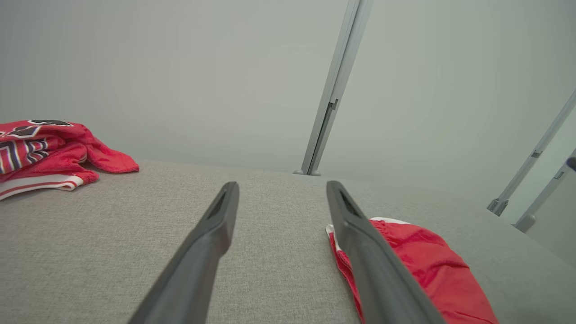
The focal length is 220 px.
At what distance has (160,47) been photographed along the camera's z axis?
538 mm

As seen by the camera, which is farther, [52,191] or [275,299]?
[52,191]

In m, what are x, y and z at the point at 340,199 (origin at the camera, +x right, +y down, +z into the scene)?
(0.021, 0.017, 0.089)

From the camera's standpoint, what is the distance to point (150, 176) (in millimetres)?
345

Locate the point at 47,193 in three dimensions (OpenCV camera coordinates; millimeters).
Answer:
(-295, 44, 259)

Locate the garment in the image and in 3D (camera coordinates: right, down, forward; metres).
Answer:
(427, 265), at (0.148, 0.114, 0.231)

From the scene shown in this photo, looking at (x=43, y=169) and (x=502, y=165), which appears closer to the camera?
(x=43, y=169)

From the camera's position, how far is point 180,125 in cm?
63.2

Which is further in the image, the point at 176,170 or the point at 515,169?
the point at 515,169

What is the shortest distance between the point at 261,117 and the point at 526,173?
119.9 cm

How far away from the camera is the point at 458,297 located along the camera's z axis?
0.680 ft

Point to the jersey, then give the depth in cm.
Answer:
[45,153], 25.5 cm

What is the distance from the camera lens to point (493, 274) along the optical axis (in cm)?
30.0

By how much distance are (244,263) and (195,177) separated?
193 millimetres

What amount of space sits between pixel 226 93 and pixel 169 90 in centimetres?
14.5

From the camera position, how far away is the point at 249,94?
630 millimetres

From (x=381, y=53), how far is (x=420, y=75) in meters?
0.161

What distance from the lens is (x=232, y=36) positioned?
0.560 meters

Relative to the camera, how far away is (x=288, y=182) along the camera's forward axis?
1.382 ft
